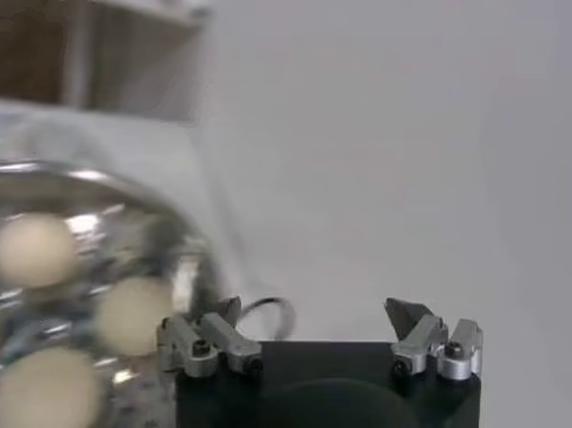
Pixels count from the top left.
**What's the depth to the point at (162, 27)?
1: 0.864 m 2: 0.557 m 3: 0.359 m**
1

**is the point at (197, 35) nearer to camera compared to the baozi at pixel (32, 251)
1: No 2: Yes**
1

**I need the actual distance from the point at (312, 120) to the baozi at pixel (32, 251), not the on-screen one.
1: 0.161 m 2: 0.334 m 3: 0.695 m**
2

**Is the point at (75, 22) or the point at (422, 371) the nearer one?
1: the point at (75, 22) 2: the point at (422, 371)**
2

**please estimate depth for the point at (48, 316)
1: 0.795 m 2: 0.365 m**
2

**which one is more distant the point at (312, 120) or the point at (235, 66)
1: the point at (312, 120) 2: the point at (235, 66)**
2

